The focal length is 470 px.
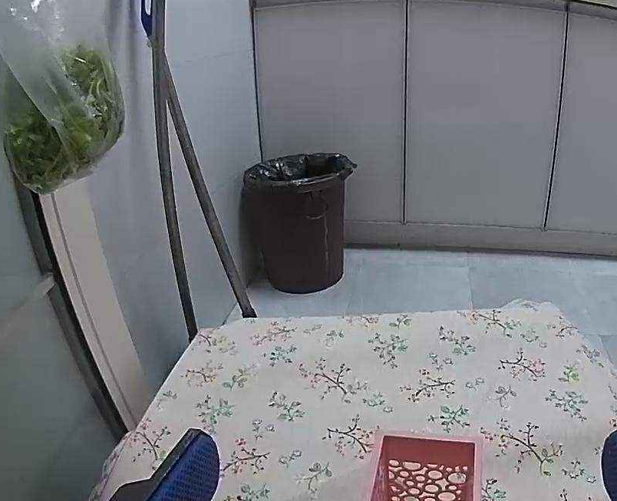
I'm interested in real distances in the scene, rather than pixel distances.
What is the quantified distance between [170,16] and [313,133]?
570 mm

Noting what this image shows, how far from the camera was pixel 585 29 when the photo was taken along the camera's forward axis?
0.958 m

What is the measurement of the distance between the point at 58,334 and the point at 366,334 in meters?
0.364

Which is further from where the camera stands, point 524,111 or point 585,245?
point 585,245

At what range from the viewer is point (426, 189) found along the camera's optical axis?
127.1 cm

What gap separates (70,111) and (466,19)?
1047mm

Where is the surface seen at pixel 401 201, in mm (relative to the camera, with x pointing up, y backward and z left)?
(139, -1305, -257)

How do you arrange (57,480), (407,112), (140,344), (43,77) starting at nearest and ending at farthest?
(43,77), (57,480), (140,344), (407,112)

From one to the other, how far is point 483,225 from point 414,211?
20.2cm

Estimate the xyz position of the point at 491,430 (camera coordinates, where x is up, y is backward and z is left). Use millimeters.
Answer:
(-176, -412, -175)

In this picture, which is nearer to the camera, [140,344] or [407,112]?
[140,344]

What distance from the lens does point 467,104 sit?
113.5 centimetres

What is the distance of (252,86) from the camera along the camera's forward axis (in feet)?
4.059

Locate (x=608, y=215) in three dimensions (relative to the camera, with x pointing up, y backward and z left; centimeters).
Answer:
(12.0, -115.9, -84.6)

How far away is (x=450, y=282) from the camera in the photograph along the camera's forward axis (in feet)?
3.930

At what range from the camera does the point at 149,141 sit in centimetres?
79.5

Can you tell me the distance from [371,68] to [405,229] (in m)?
0.468

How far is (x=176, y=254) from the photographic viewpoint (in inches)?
30.47

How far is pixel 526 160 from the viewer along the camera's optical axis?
1.159 m

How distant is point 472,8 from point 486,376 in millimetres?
944

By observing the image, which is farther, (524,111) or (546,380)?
(524,111)

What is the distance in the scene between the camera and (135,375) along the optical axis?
1.850ft

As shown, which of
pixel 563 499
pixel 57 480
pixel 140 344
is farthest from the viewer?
pixel 140 344
